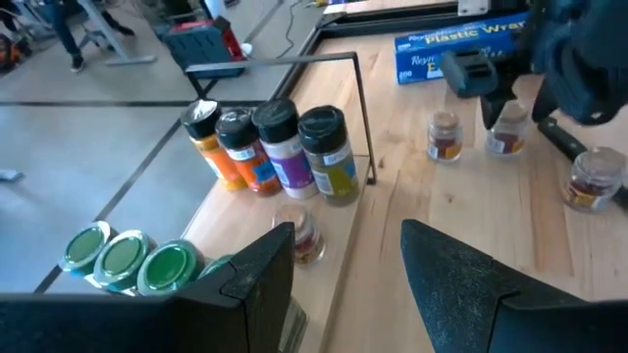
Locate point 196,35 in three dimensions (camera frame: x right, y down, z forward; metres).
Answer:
(-0.831, -0.998, 2.198)

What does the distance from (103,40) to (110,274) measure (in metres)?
4.267

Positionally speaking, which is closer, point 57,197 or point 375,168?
point 375,168

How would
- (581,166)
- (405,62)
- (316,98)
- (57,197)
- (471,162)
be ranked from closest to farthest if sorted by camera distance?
(581,166)
(471,162)
(405,62)
(316,98)
(57,197)

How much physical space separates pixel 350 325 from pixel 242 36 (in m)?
3.016

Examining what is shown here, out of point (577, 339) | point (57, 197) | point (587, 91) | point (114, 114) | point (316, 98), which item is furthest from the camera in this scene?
point (114, 114)

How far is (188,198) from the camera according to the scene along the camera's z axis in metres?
1.669

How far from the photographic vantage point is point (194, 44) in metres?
2.264

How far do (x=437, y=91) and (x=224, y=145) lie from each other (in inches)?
13.72

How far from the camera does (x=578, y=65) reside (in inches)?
9.03

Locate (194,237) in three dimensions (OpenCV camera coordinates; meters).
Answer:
(-0.141, 0.068, 0.367)

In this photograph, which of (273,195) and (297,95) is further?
(297,95)

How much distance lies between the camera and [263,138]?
30.3 centimetres

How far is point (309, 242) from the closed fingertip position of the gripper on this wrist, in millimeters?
187

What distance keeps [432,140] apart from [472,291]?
35.1 cm

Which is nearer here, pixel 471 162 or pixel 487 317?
pixel 487 317

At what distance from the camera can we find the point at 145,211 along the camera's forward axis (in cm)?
169.2

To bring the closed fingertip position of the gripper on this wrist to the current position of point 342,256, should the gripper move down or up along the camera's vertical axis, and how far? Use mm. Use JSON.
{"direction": "down", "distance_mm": 56}

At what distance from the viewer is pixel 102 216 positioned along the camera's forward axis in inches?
69.18

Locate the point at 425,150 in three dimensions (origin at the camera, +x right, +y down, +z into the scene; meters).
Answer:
(0.147, -0.038, 0.427)

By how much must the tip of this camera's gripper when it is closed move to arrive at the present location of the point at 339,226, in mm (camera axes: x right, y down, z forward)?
(14, 30, 220)

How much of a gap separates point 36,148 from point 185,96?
4.178 feet

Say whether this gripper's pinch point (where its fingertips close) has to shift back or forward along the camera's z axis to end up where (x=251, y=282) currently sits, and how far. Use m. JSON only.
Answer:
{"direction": "back", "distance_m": 0.046}

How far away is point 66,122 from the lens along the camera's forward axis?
2645 mm

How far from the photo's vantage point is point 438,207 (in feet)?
1.201

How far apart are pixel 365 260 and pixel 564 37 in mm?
261

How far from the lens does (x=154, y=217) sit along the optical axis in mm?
1646
